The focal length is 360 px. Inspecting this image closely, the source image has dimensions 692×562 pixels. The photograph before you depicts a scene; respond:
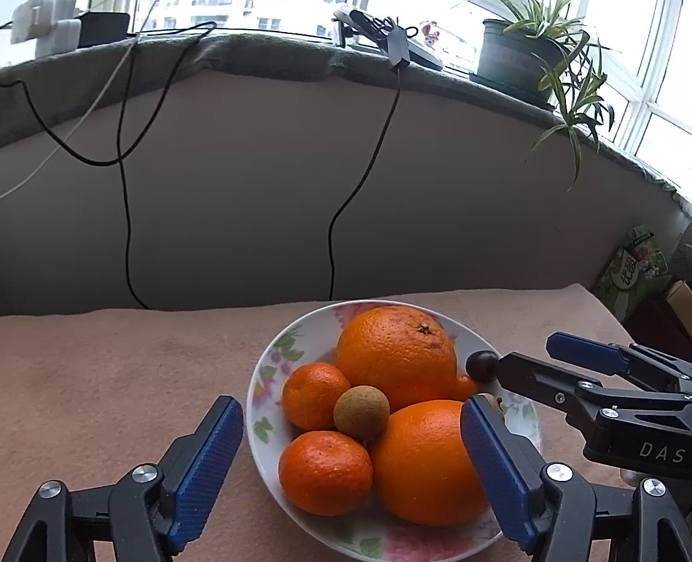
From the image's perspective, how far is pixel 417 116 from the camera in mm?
365

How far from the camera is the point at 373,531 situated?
0.14 meters

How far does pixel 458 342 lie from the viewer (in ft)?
0.83

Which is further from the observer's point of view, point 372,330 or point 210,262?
point 210,262

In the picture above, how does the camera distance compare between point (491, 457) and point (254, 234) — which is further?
point (254, 234)

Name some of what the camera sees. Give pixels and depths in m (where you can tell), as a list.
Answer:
- potted plant (528, 52)
- floral plate (265, 385): 0.191 m

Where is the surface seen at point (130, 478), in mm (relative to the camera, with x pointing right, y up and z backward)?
(-53, -47, -66)

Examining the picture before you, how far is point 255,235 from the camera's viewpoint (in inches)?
15.36

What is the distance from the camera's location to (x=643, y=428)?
8.9 centimetres

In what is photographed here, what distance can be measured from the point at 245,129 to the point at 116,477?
0.31 metres

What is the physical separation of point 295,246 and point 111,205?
0.22 metres

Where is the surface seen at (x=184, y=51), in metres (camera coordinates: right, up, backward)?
(-0.145, 0.209, -0.251)

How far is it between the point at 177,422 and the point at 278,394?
66 mm

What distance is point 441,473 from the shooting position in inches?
5.26

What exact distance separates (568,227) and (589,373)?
38.1 centimetres

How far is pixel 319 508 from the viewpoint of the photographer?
127mm

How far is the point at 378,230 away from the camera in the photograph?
0.44 meters
